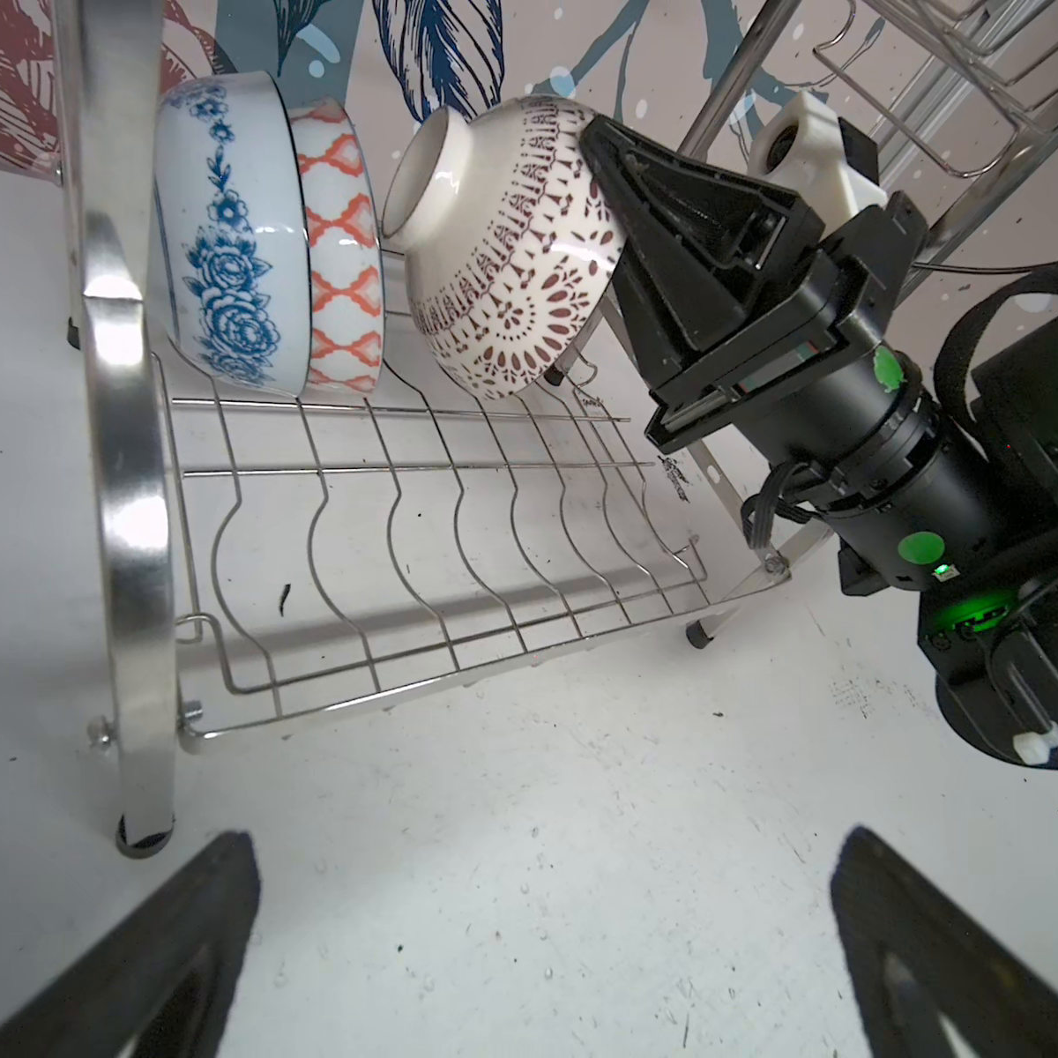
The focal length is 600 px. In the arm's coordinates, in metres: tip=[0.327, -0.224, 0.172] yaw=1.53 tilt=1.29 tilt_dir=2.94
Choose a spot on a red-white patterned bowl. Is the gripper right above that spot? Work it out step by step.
Red-white patterned bowl: pixel (347, 310)
Spot straight below the gripper: (301, 1013)
Offset right in the image ~ -0.059 m (as if seen from straight overhead; perspective puts the point's pixel right of the landing spot)
Offset up in the image ~ 0.186 m
Image right, in the arm's axes = (cos(yaw), sin(yaw)) = (cos(1.53), sin(1.53)) = (0.041, 0.999)
Image up, in the arm's axes = (-sin(yaw), cos(yaw)) = (-0.999, 0.041)
Move = offset right * image right + offset up * image up = -0.059 * (0.041, 0.999) + 0.186 * (-0.999, 0.041) = (-0.188, -0.051) m
Goal = tip + move = (0.327, -0.224) + (-0.188, -0.051) = (0.139, -0.275) m
Length of the move = sqrt((-0.188)**2 + (-0.051)**2) = 0.195 m
Lined up (within 0.02 m)? 0.195 >= 0.02, so no
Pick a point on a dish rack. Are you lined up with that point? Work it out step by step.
Dish rack: pixel (353, 553)
Spot straight below the gripper: (301, 1013)
Offset right in the image ~ -0.021 m (as if seen from straight overhead; perspective puts the point's pixel right of the landing spot)
Offset up in the image ~ 0.171 m
Image right, in the arm's axes = (cos(yaw), sin(yaw)) = (cos(1.53), sin(1.53)) = (0.041, 0.999)
Image up, in the arm's axes = (-sin(yaw), cos(yaw)) = (-0.999, 0.041)
Move = offset right * image right + offset up * image up = -0.021 * (0.041, 0.999) + 0.171 * (-0.999, 0.041) = (-0.172, -0.014) m
Goal = tip + move = (0.327, -0.224) + (-0.172, -0.014) = (0.155, -0.238) m
Length of the move = sqrt((-0.172)**2 + (-0.014)**2) = 0.173 m
Lined up (within 0.02 m)? 0.173 >= 0.02, so no
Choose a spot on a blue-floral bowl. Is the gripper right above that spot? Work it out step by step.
Blue-floral bowl: pixel (230, 200)
Spot straight below the gripper: (301, 1013)
Offset right in the image ~ -0.103 m
Offset up in the image ~ 0.179 m
Image right, in the arm's axes = (cos(yaw), sin(yaw)) = (cos(1.53), sin(1.53)) = (0.041, 0.999)
Image up, in the arm's axes = (-sin(yaw), cos(yaw)) = (-0.999, 0.041)
Move = offset right * image right + offset up * image up = -0.103 * (0.041, 0.999) + 0.179 * (-0.999, 0.041) = (-0.183, -0.096) m
Goal = tip + move = (0.327, -0.224) + (-0.183, -0.096) = (0.144, -0.320) m
Length of the move = sqrt((-0.183)**2 + (-0.096)**2) = 0.207 m
Lined up (within 0.02 m)? 0.207 >= 0.02, so no
